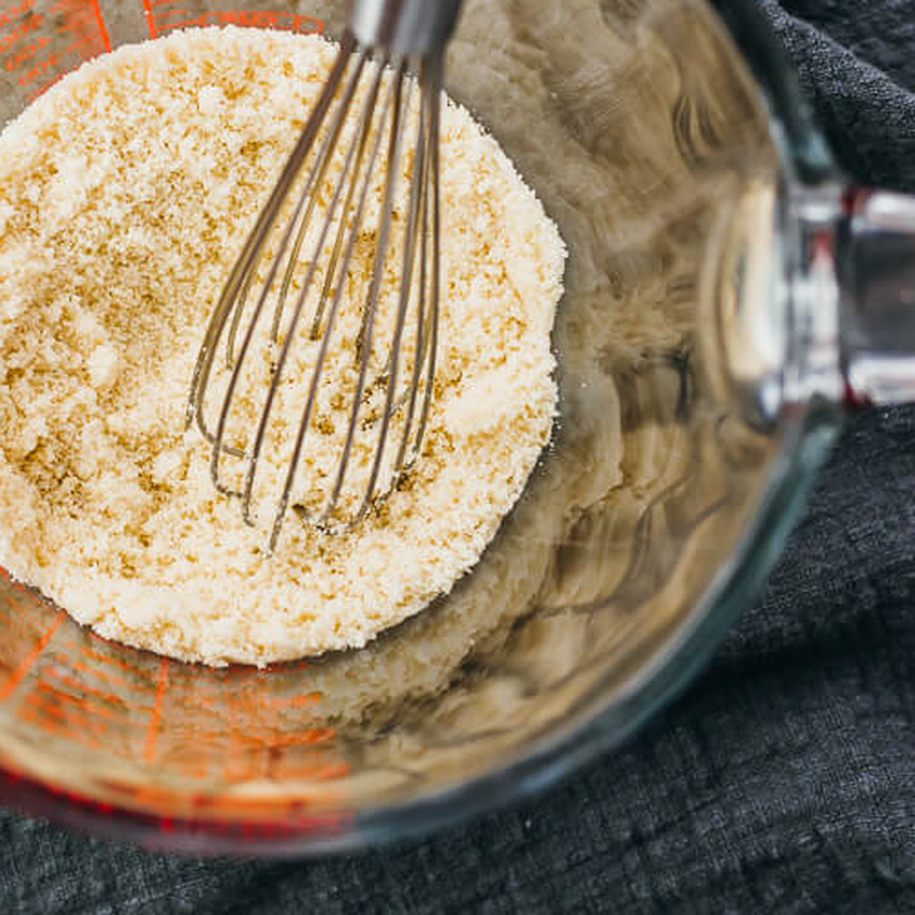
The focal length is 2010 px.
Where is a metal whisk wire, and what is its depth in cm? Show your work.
Pixel: (335, 278)
Opposite edges: (273, 545), (382, 59)
Size in pixels = √((382 − 273)² + (545 − 59)²) = 498 px
Physical size ≈ 8.3 cm
Distance = focal length × physical size ÷ size in pixels = 2010 × 8.3 ÷ 498 = 33.5 cm
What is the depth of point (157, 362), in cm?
35.1
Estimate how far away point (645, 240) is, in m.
0.34
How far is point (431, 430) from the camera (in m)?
0.35
